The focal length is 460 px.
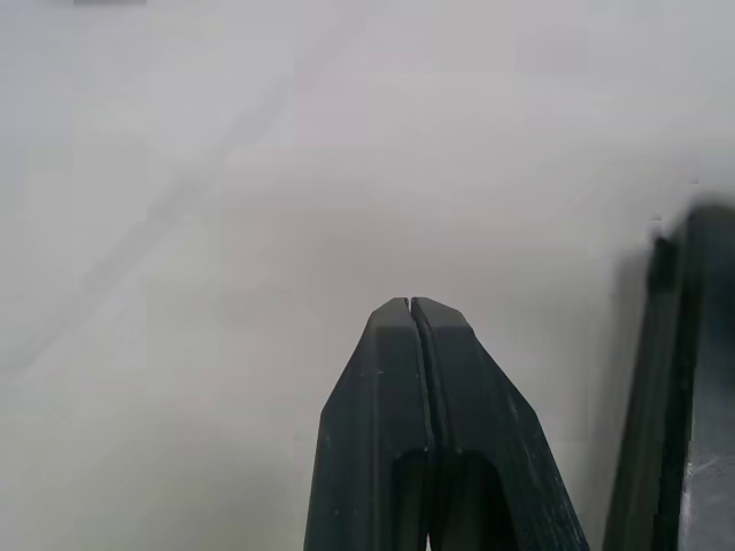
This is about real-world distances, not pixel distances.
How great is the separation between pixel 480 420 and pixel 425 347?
0.015m

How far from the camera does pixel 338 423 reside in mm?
62

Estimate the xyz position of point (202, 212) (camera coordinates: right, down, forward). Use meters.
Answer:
(-0.079, -0.032, 0.218)

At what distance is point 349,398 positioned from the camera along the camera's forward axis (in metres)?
0.065

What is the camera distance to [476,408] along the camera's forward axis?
0.062 m

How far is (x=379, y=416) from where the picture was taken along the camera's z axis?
0.198 ft

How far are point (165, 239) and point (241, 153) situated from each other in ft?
0.219

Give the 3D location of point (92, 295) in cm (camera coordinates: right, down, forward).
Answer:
(-11.7, 0.7, 19.1)

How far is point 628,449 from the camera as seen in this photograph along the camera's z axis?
140 millimetres

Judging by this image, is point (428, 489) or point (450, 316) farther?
point (450, 316)

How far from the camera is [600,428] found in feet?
0.486

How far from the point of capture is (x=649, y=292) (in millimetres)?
176

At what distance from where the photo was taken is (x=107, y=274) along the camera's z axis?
19.7 centimetres

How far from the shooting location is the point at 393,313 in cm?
8.3

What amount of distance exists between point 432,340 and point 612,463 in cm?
10.6

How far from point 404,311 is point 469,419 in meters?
0.028

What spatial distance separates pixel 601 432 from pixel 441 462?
0.115 m

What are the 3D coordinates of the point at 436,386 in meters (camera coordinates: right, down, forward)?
(0.010, 0.015, 0.064)
